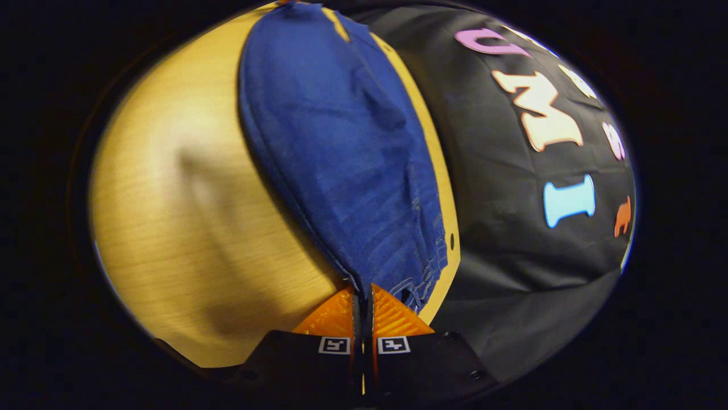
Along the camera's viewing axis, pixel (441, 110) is 21 inches out.
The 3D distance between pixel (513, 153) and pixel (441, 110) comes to 12 inches.
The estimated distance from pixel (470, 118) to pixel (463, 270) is 28 inches.
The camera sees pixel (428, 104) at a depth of 22 inches.
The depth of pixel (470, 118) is 19 inches.
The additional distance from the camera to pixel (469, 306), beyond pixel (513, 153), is 9 inches.
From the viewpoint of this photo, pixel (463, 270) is 27 inches away.
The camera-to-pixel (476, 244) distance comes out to 24 inches.
